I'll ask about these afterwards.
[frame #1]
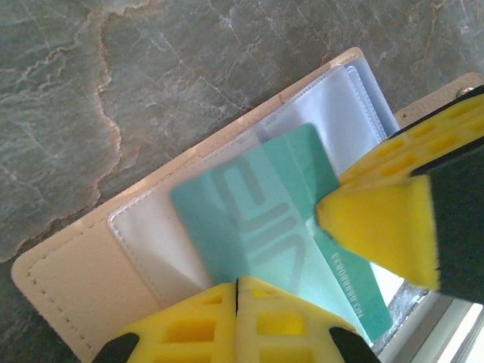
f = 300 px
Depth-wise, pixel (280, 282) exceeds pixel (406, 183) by 24 millimetres.
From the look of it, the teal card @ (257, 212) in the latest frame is 100 millimetres from the camera.
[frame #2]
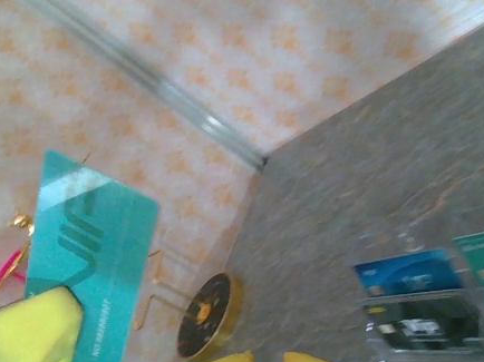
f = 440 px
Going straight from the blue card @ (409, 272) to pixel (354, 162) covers 342 millimetres.
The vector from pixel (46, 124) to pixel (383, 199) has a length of 597 millimetres.
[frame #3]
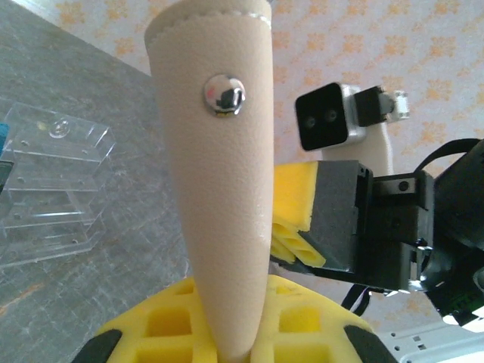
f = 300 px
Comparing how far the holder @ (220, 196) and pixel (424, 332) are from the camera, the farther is pixel (424, 332).
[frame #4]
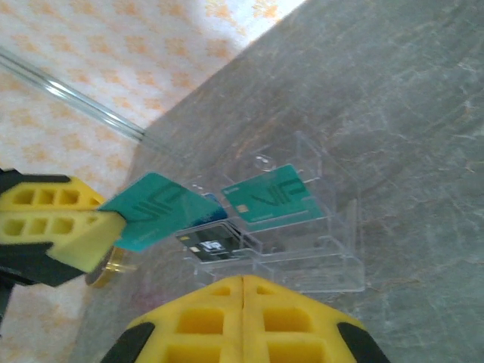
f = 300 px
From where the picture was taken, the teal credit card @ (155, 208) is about 176 millimetres away.
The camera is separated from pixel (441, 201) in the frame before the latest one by 198 millimetres.
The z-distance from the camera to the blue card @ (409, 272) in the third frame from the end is 311 millimetres.
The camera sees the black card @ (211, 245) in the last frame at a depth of 329 millimetres.
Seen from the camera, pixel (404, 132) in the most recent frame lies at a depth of 275 millimetres.
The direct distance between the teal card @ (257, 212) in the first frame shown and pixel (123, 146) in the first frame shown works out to 47 millimetres.
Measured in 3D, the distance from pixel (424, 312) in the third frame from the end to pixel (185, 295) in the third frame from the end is 598 millimetres.
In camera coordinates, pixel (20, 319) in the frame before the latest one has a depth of 240 millimetres.
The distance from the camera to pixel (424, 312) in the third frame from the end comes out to 300 millimetres.
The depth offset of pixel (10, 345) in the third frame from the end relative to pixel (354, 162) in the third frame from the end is -474 millimetres.
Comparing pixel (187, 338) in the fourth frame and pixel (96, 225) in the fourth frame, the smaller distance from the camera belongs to pixel (187, 338) in the fourth frame.
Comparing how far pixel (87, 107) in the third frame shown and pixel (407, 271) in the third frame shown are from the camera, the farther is pixel (87, 107) in the third frame shown.
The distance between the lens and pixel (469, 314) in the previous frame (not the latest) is 220 millimetres.
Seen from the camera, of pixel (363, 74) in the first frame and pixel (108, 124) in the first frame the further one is pixel (363, 74) in the first frame.
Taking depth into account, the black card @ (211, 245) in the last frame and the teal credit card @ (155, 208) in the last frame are 165 millimetres apart.
